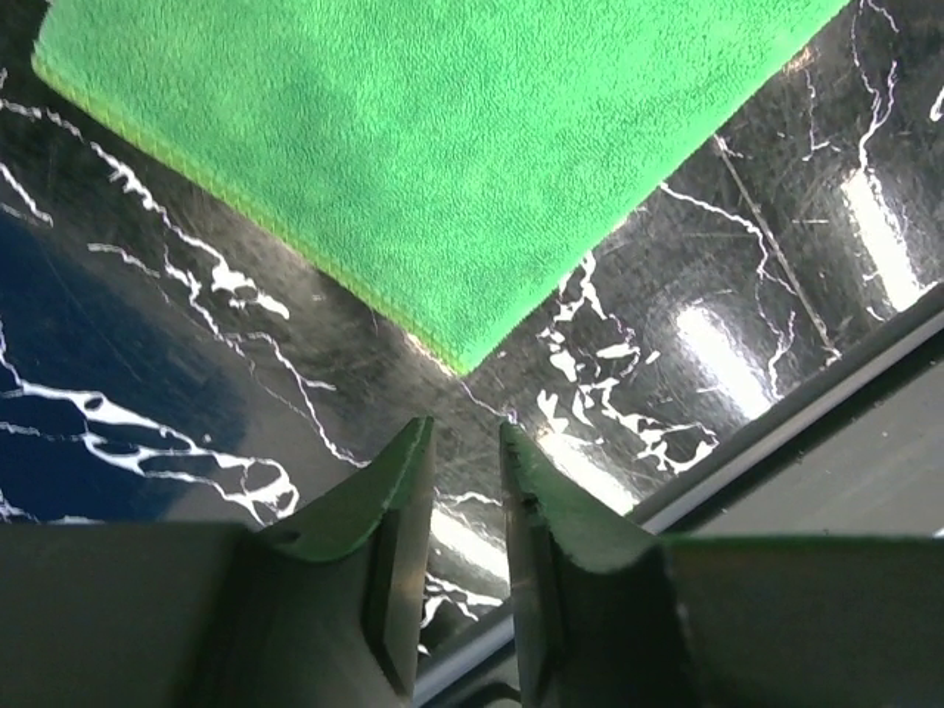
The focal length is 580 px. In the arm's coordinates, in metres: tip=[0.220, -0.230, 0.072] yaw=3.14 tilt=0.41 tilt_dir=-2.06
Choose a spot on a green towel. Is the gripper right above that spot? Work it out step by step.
Green towel: pixel (444, 151)
Spot straight below the gripper: (442, 359)
Error right in the image: about 0.002 m
Error up in the image: about 0.063 m
Image right, in the arm's axes = (cos(yaw), sin(yaw)) = (cos(3.14), sin(3.14)) = (-1.000, 0.002)
Image up, in the arm's axes = (-sin(yaw), cos(yaw)) = (-0.002, -1.000)
Move = error right * image right + error up * image up = 0.002 * (-1.000, 0.002) + 0.063 * (-0.002, -1.000) = (-0.002, -0.063) m
Goal = tip + move = (0.220, -0.230) + (-0.002, -0.063) = (0.218, -0.293) m
Length of the move = sqrt((-0.002)^2 + (-0.063)^2) = 0.063 m
Lined up (within 0.02 m)? 0.063 >= 0.02, so no
